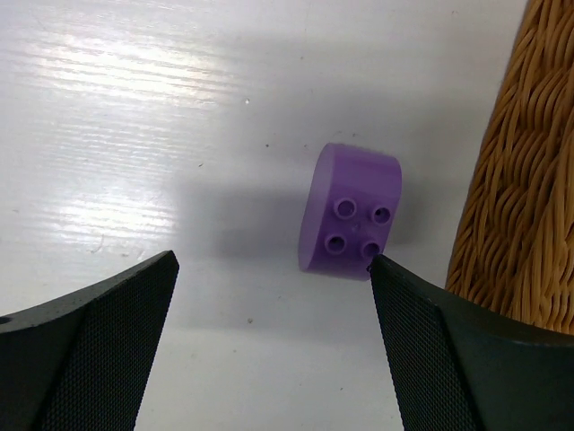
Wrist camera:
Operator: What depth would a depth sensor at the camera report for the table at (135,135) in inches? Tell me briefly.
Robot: The estimated depth of the table at (135,135) from the camera is 6.6 inches.
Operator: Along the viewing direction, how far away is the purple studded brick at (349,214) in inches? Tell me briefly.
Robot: In camera coordinates, the purple studded brick at (349,214) has a depth of 5.6 inches.
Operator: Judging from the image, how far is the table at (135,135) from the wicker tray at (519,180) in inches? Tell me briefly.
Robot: The 3D distance between the table at (135,135) and the wicker tray at (519,180) comes to 7.1 inches.
